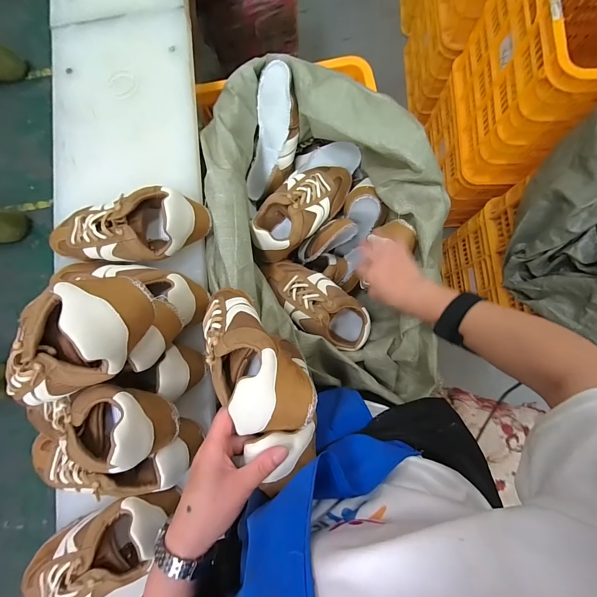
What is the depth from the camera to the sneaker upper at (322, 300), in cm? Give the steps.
Edges: (262, 264), (365, 345)
Real span across the view ≈ 25.4 cm
Span in pixels = sqrt((365 - 262)^2 + (345 - 264)^2) = 131 px
Focal length ≈ 310 px
Distance from the camera = focal length * real span / span in pixels = 310 * 25.4 / 131 = 60.1 cm
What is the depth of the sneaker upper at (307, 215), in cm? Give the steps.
Edges: (255, 256), (349, 174)
Real span across the view ≈ 23.9 cm
Span in pixels = sqrt((349 - 255)^2 + (256 - 174)^2) = 125 px
Distance from the camera = focal length * real span / span in pixels = 310 * 23.9 / 125 = 59.3 cm
